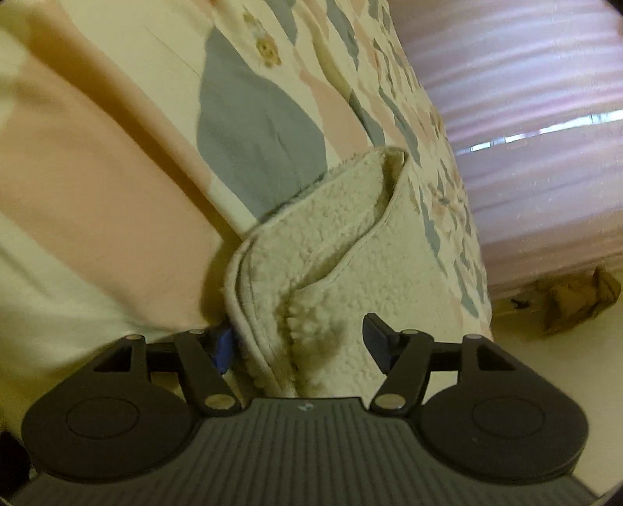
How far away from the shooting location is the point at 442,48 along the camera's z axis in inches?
54.46

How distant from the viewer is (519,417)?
44 millimetres

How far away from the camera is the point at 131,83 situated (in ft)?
0.399

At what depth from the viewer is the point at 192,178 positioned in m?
0.149

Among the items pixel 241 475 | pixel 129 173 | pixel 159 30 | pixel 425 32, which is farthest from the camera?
pixel 425 32

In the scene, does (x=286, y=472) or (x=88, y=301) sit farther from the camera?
(x=88, y=301)

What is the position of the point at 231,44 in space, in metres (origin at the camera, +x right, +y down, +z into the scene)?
(-0.065, -0.178, 0.200)

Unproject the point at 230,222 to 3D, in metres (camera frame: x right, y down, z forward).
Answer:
(-0.044, -0.015, 0.164)

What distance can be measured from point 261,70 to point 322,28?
275mm

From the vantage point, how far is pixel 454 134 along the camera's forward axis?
164.2 centimetres

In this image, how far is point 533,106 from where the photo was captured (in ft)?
4.113

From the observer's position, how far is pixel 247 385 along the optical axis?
5.21 inches

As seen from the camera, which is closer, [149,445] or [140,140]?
[149,445]

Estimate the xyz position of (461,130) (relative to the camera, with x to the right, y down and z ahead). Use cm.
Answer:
(102.9, -78.3, 160.4)

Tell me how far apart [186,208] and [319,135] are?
0.177m

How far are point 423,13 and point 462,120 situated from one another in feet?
2.594

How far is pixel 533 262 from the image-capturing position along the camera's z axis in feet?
5.606

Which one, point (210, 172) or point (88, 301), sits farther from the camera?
point (210, 172)

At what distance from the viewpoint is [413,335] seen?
98 mm

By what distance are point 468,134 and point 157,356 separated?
2.039m

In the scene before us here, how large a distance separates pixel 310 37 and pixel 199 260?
1.174 feet

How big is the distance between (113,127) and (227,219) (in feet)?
0.276

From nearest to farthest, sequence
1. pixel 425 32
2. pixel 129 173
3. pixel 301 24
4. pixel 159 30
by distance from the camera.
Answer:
pixel 129 173 → pixel 159 30 → pixel 301 24 → pixel 425 32
